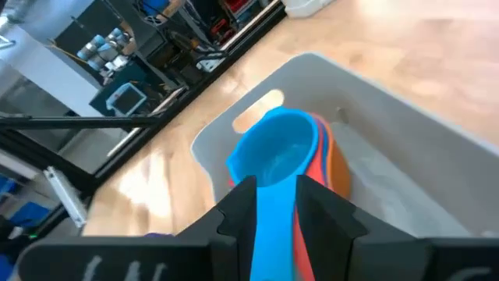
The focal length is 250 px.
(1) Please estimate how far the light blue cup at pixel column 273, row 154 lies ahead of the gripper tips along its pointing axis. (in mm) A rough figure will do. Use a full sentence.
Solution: Only counting the approach direction, the light blue cup at pixel column 273, row 154 is forward of the fingertip plane by 100 mm.
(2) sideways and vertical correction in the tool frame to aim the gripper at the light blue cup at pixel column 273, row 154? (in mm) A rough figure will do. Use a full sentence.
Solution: The in-plane displacement from the gripper axis to the light blue cup at pixel column 273, row 154 amounts to 8 mm right and 29 mm down.
